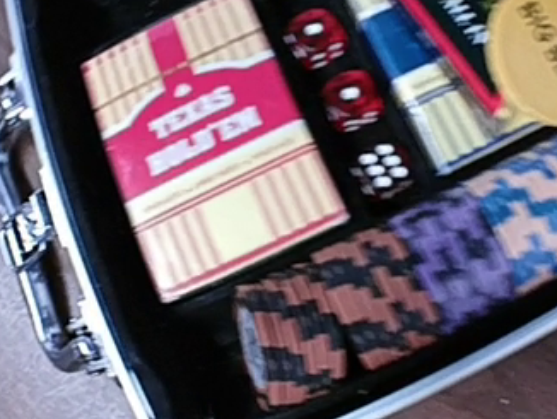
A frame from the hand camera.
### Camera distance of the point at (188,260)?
Roughly 182 millimeters.

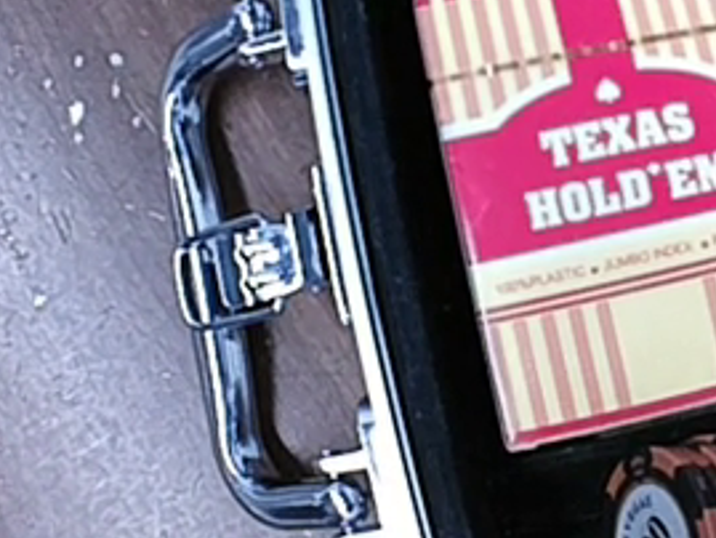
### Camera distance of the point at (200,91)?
Roughly 195 millimeters.

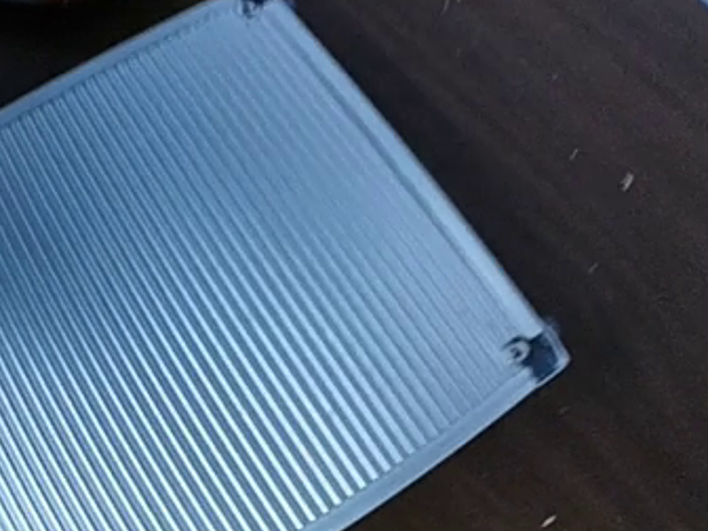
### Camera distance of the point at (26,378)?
Roughly 221 millimeters.

